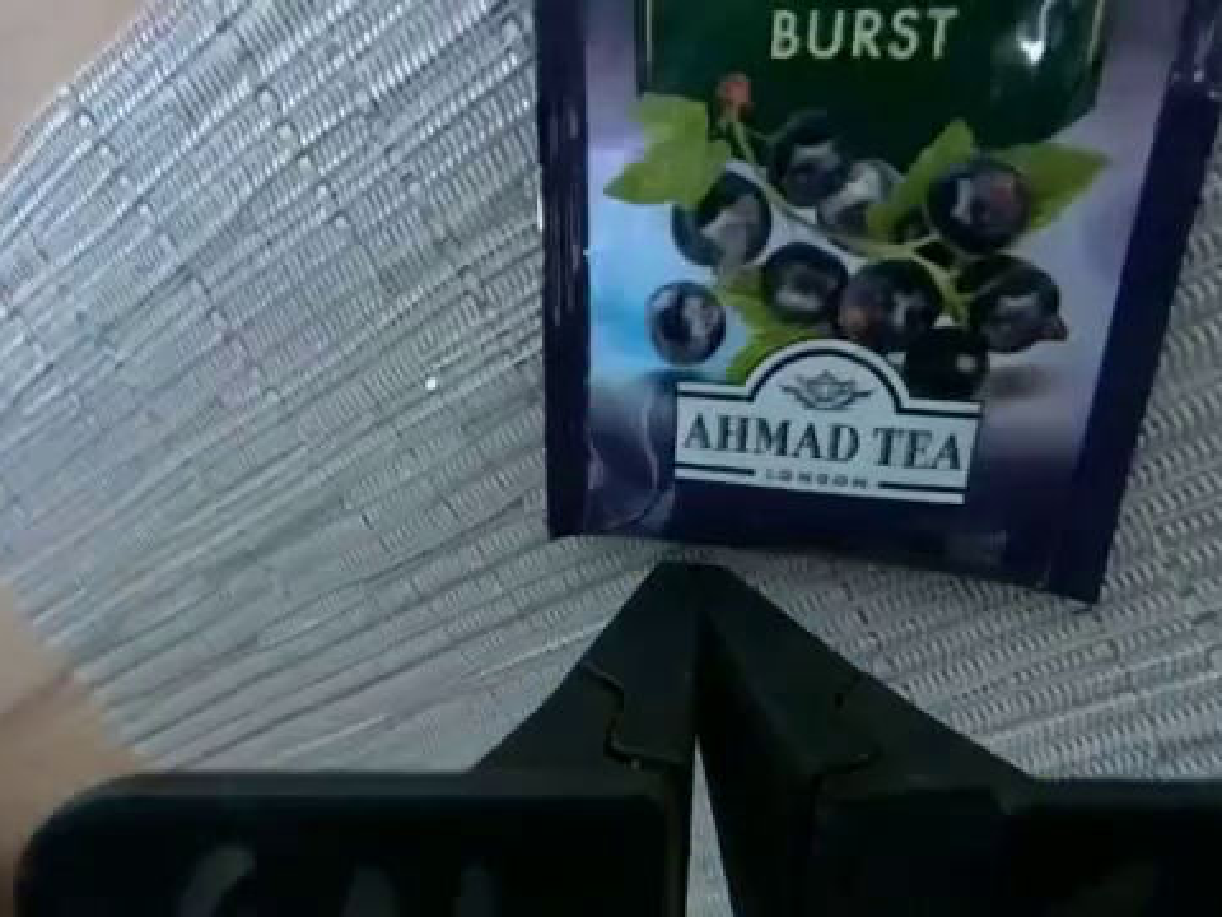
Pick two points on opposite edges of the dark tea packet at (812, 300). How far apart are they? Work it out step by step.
Physical size ≈ 6.3 cm
Endpoints: (546, 300), (1169, 300)
Apparent size = 1169 - 546 = 623 px
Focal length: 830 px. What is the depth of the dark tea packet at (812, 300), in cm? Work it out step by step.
Distance from the camera = focal length × physical size / apparent size = 830 × 6.3 / 623 = 8.4 cm
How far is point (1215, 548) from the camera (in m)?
0.092
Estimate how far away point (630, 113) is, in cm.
8.2
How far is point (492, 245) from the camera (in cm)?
9.8
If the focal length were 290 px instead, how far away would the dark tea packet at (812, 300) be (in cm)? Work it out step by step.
Distance from the camera = focal length × physical size / apparent size = 290 × 6.3 / 623 = 2.9 cm
